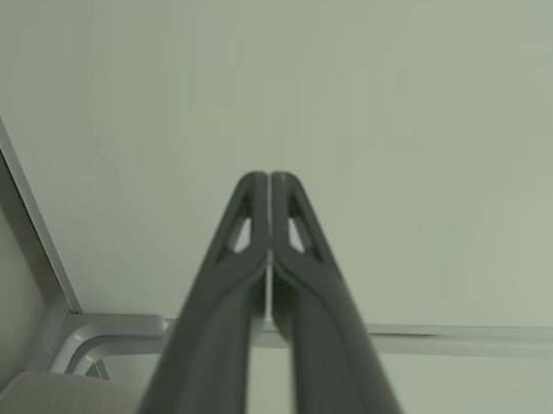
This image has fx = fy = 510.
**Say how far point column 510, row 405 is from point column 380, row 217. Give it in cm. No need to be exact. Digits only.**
52

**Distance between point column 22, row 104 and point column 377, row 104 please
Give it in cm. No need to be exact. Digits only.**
46

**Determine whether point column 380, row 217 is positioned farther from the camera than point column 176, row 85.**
Yes

